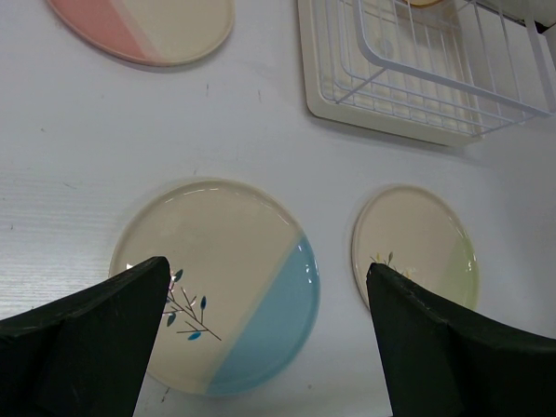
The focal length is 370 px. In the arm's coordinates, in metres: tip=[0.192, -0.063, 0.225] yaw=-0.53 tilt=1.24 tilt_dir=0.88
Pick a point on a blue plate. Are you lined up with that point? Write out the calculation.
Blue plate: at (225, 279)
Spot straight below the gripper: (174, 309)
Offset right in the image ≈ 0.046 m
Offset up in the image ≈ 0.032 m
Image right, in the arm's axes = (cos(yaw), sin(yaw)) = (cos(-0.53), sin(-0.53)) = (0.863, -0.506)
Image up, in the arm's axes = (-sin(yaw), cos(yaw)) = (0.506, 0.863)
Move = offset right * image right + offset up * image up = 0.046 * (0.863, -0.506) + 0.032 * (0.506, 0.863) = (0.056, 0.004) m
Goal = tip + move = (0.192, -0.063) + (0.056, 0.004) = (0.248, -0.059) m
Length of the move = sqrt(0.056^2 + 0.004^2) = 0.056 m
Lined up (within 0.02 m)? 0.056 >= 0.02, so no
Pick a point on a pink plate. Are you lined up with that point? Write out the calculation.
Pink plate: at (142, 28)
Spot straight below the gripper: (174, 309)
Offset right in the image ≈ -0.065 m
Offset up in the image ≈ 0.289 m
Image right, in the arm's axes = (cos(yaw), sin(yaw)) = (cos(-0.53), sin(-0.53)) = (0.863, -0.506)
Image up, in the arm's axes = (-sin(yaw), cos(yaw)) = (0.506, 0.863)
Move = offset right * image right + offset up * image up = -0.065 * (0.863, -0.506) + 0.289 * (0.506, 0.863) = (0.090, 0.282) m
Goal = tip + move = (0.192, -0.063) + (0.090, 0.282) = (0.282, 0.219) m
Length of the move = sqrt(0.090^2 + 0.282^2) = 0.296 m
Lined up (within 0.02 m)? 0.296 >= 0.02, so no
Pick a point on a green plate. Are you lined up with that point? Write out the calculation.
Green plate: at (416, 242)
Spot straight below the gripper: (174, 309)
Offset right in the image ≈ 0.300 m
Offset up in the image ≈ 0.101 m
Image right, in the arm's axes = (cos(yaw), sin(yaw)) = (cos(-0.53), sin(-0.53)) = (0.863, -0.506)
Image up, in the arm's axes = (-sin(yaw), cos(yaw)) = (0.506, 0.863)
Move = offset right * image right + offset up * image up = 0.300 * (0.863, -0.506) + 0.101 * (0.506, 0.863) = (0.310, -0.065) m
Goal = tip + move = (0.192, -0.063) + (0.310, -0.065) = (0.502, -0.128) m
Length of the move = sqrt(0.310^2 + (-0.065)^2) = 0.317 m
Lined up (within 0.02 m)? 0.317 >= 0.02, so no
